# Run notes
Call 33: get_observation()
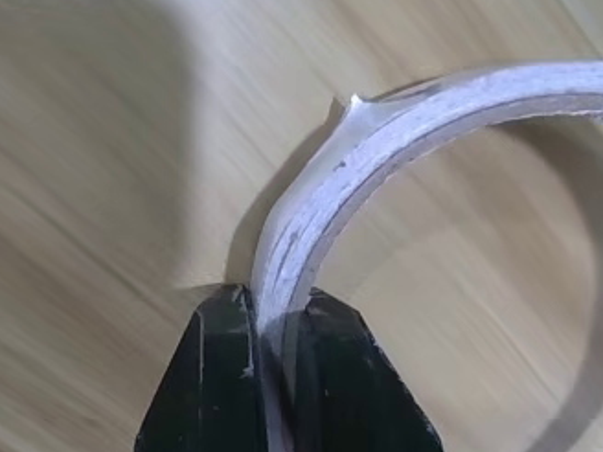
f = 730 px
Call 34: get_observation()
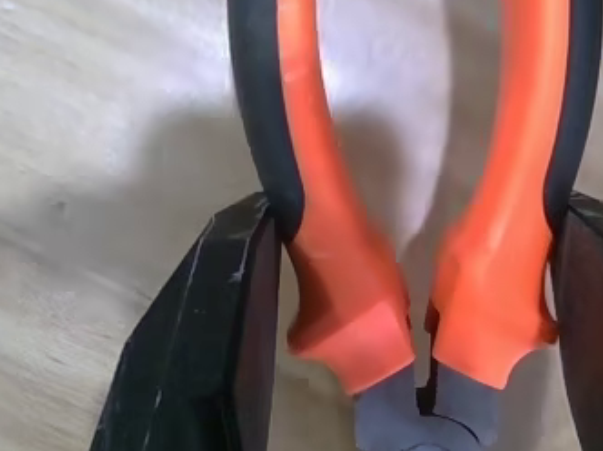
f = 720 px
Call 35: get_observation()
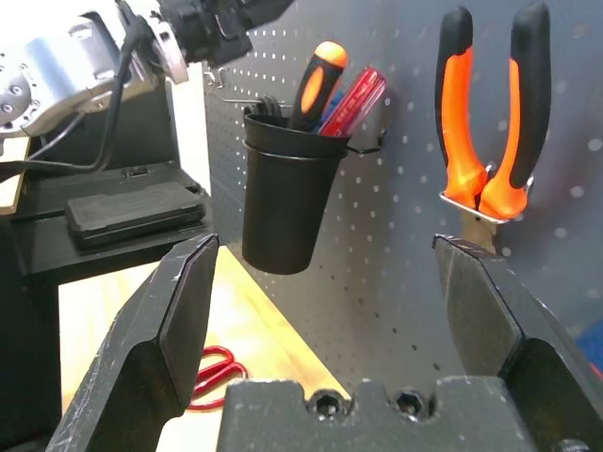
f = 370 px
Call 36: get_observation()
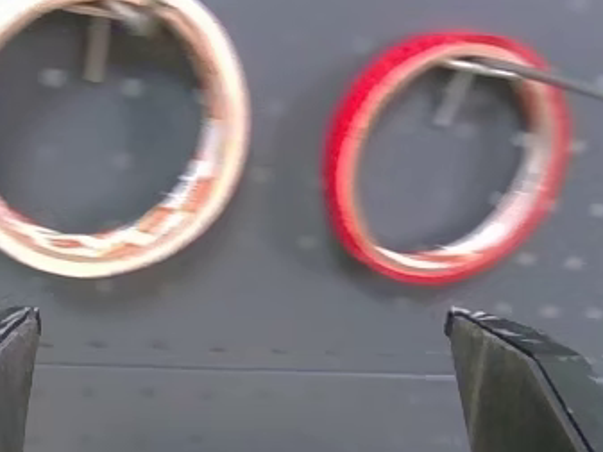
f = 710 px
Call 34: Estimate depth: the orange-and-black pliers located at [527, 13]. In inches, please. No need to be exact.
4 inches
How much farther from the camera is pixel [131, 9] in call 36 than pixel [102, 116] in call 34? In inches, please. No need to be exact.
2 inches
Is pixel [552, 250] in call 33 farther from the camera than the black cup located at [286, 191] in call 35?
no
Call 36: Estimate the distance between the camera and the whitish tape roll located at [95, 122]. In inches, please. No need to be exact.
9 inches
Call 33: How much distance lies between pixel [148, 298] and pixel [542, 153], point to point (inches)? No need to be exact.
3 inches
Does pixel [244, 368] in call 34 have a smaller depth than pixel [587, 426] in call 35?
no
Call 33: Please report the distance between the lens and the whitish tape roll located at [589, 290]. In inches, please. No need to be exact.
6 inches
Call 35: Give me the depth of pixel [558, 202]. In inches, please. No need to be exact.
8 inches
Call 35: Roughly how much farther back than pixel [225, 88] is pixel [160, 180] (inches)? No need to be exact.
30 inches
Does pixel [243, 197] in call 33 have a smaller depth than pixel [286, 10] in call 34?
no
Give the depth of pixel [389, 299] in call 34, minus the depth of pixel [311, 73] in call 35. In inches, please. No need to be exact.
-6 inches
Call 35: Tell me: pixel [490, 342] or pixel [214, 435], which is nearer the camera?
pixel [490, 342]
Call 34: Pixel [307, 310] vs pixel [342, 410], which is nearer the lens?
pixel [307, 310]
